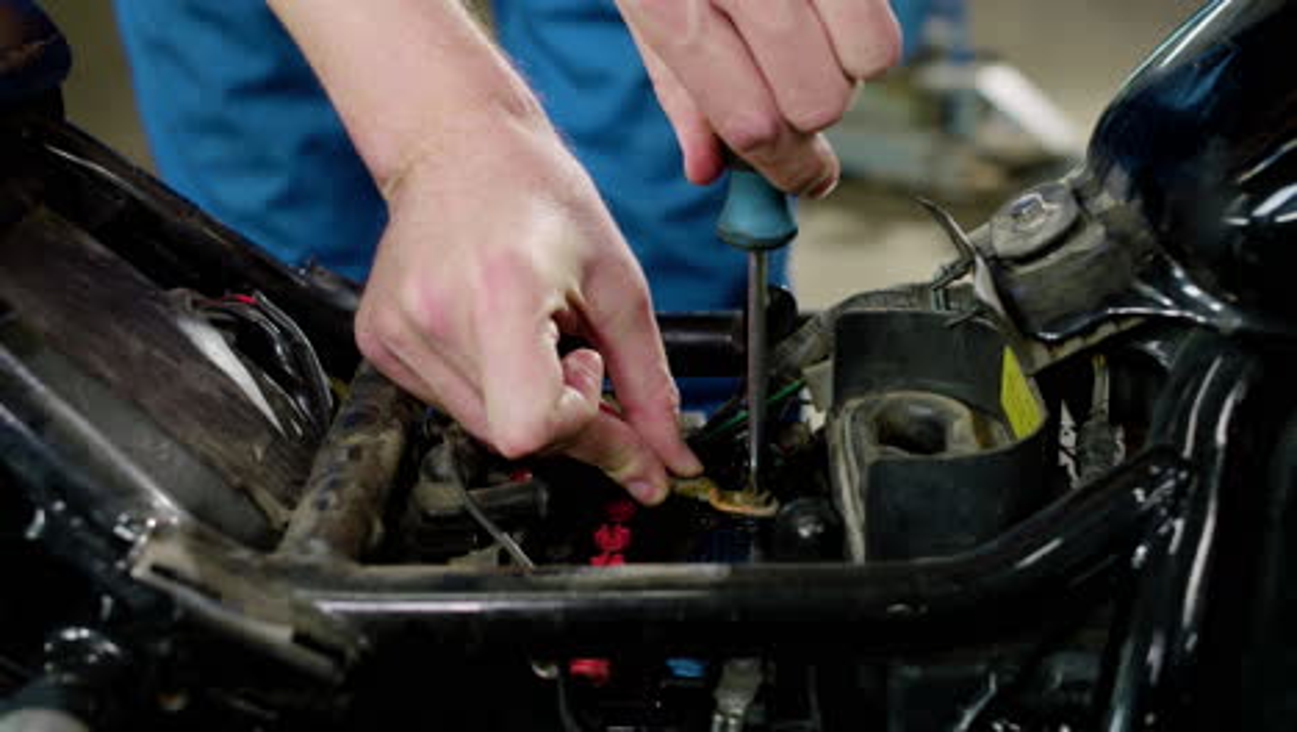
Q1. How far away from the viewer does the black metal frame tube @ (353, 469) sit? Measure in inches. Digits only.
A1. 28.6

Q2. Is the gap between the camera and the screwdriver @ (757, 239) smaller than 50 inches? True or false?
A2. true

Q3. Which one is less deep in the scene, the spot at pixel (417, 145) or the spot at pixel (1112, 544)?
A3. spot at pixel (1112, 544)

Q4. How much distance separates the camera from the spot at pixel (297, 572)? Measure in inches. Digits only.
A4. 25.8

Q5. distance from camera to the spot at pixel (1231, 494)? Measure in inches. Digits only.
A5. 25.7

Q6. need distance the screwdriver @ (757, 239) to the black metal frame tube @ (353, 469)
Measure in inches. Digits only.
A6. 7.1

Q7. Between the spot at pixel (297, 572) and the spot at pixel (1231, 494), how far is it? Measure in inches. Digits only.
A7. 12.8

